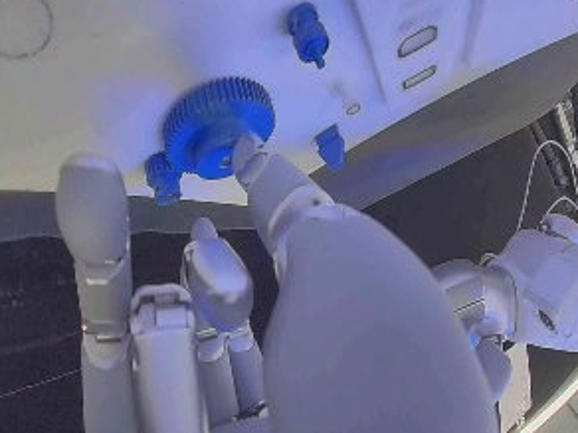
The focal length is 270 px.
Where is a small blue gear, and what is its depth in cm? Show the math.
Location: (200, 133)
Endpoints: (174, 166), (259, 86)
Size in the image = √((259 - 174)² + (166 - 86)²) = 117 px
Actual size ≈ 5.6 cm
Distance from the camera = focal length · actual size / size in the image = 270 · 5.6 / 117 = 12.9 cm
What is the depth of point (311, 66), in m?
0.125
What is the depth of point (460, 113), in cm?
25.5
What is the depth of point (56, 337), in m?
0.447
